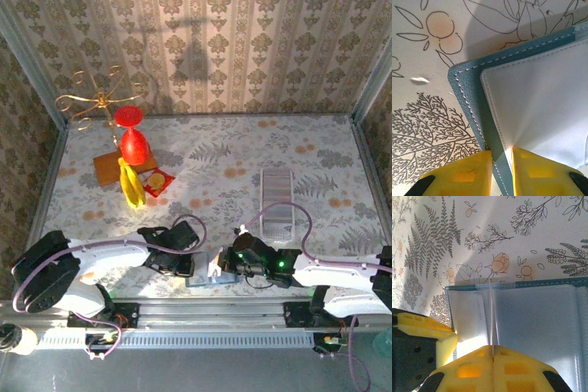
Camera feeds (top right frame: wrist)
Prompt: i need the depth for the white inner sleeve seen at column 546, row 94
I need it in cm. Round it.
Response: 8 centimeters

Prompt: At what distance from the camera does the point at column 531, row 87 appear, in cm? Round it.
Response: 8 centimeters

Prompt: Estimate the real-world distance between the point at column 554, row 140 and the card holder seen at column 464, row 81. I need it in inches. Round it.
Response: 3 inches

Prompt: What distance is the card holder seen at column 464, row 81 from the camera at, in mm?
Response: 72 millimeters

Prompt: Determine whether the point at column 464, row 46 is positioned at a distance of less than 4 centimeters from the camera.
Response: no

